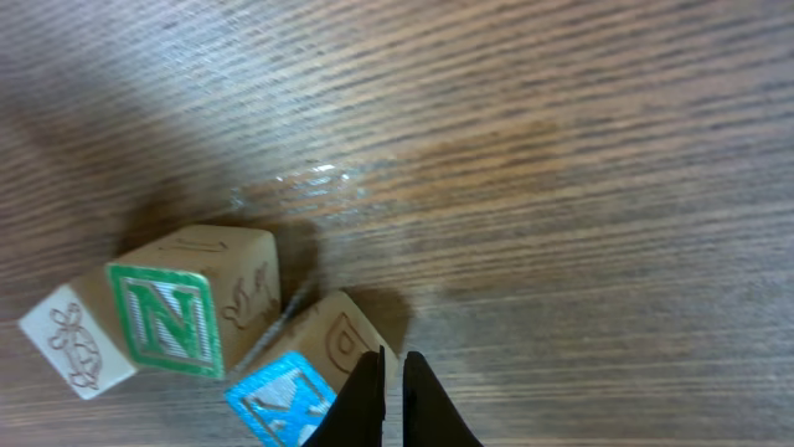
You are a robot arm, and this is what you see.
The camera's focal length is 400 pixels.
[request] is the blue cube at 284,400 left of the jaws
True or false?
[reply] True
